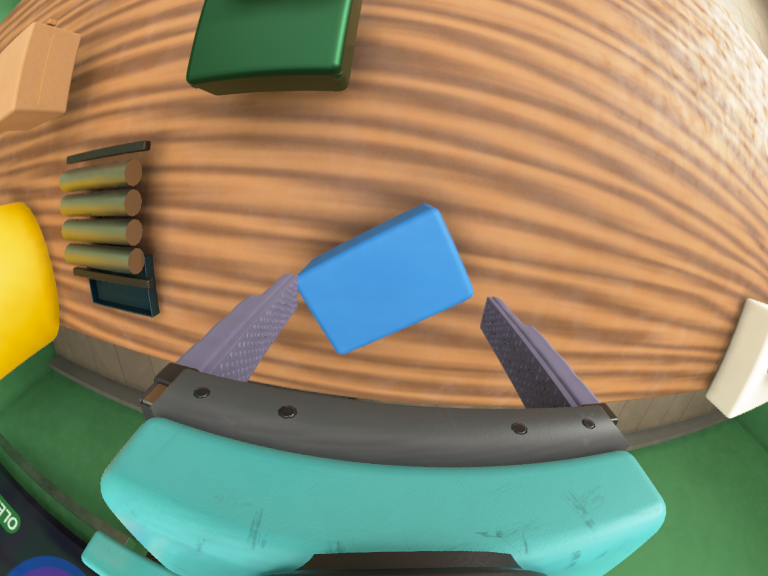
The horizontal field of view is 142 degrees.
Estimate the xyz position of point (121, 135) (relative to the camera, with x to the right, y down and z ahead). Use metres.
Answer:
(-0.398, -0.231, 0.310)

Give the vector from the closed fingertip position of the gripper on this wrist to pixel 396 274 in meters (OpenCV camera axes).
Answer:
(0.007, -0.022, 0.086)

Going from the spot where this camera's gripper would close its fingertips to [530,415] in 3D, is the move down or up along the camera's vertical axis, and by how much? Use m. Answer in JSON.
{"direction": "down", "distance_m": 0.026}

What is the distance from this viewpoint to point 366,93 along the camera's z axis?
30.6cm

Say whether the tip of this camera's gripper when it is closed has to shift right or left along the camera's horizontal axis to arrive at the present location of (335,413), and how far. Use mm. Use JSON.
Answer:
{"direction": "left", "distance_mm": 17}

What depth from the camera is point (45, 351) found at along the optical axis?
1.244 m

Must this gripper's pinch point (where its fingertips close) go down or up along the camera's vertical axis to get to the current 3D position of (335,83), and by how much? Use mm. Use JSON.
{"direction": "up", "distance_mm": 199}

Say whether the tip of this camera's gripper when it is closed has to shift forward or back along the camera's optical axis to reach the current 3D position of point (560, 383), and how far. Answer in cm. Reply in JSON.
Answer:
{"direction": "back", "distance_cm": 9.9}

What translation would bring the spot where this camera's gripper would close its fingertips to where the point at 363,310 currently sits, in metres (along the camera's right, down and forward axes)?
(-0.026, 0.013, 0.098)

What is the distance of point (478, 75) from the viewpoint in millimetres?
294

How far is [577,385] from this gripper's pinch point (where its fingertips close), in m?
0.130

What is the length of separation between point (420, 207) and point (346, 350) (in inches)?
6.69

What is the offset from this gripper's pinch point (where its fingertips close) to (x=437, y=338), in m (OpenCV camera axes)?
(0.066, 0.058, 0.197)

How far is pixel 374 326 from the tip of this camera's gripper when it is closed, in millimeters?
109

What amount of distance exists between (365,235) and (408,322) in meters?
0.100

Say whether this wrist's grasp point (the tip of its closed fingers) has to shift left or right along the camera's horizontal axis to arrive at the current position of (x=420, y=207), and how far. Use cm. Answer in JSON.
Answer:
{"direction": "right", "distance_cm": 3.3}

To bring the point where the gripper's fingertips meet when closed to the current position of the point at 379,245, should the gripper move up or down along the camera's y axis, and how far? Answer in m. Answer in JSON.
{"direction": "up", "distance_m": 0.049}

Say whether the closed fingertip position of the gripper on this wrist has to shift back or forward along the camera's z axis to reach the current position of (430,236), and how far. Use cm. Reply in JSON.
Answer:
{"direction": "forward", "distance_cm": 7.3}

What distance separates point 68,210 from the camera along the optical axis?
285 millimetres

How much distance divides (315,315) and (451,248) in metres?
0.150
